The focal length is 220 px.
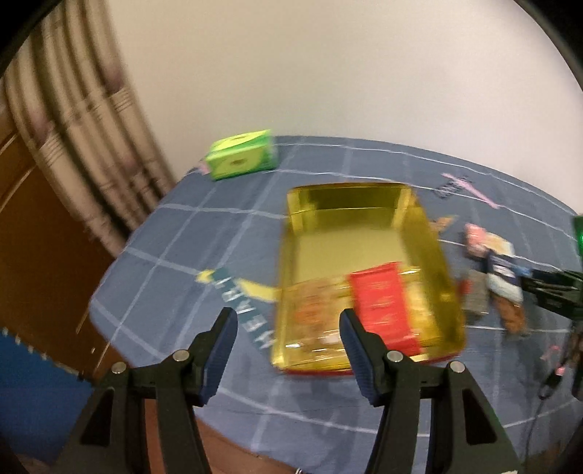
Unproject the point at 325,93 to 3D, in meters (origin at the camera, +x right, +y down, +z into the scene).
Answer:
(0.088, -0.368, 0.422)

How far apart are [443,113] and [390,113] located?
13.2cm

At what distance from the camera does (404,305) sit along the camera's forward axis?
18.5cm

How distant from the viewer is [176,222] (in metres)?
0.380

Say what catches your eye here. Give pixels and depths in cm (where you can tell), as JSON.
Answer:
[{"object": "red packet", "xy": [383, 306], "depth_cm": 19.3}, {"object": "curtain", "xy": [73, 120]}]

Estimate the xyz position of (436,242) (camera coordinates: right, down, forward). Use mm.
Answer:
(165, -10, 209)

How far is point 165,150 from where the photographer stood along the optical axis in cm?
72.3

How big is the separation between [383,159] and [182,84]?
620 millimetres

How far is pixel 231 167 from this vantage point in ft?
1.390

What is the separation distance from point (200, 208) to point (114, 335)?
0.272m

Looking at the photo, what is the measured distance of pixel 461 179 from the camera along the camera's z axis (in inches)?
13.39

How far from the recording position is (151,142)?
2.263 ft

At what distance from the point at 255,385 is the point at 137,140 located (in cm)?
88.7

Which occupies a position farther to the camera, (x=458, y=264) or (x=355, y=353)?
(x=458, y=264)

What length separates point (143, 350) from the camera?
0.228m

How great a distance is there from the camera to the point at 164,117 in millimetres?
603

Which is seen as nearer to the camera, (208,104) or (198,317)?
(198,317)

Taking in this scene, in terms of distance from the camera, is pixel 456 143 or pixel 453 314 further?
pixel 456 143
